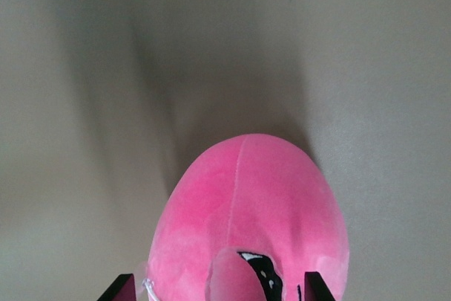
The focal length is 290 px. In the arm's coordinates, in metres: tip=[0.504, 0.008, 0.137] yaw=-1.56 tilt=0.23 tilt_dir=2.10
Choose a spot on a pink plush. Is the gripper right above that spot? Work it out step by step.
Pink plush: at (251, 219)
Where the gripper would land: (220, 277)
Gap right in the image ≈ 0.015 m
Gap up in the image ≈ 0.029 m
Image right, in the arm's axes = (cos(yaw), sin(yaw)) = (cos(-1.56), sin(-1.56)) = (0.011, -1.000)
Image up, in the arm's axes = (-sin(yaw), cos(yaw)) = (1.000, 0.011)
Move = gap right · image right + gap up · image up = 0.015 · (0.011, -1.000) + 0.029 · (1.000, 0.011) = (0.029, -0.015) m
Target = tip + move = (0.504, 0.008) + (0.029, -0.015) = (0.533, -0.007) m
Distance to move = √(0.029² + (-0.015)²) = 0.033 m
Lined up (within 0.02 m)? 0.033 ≥ 0.02, so no
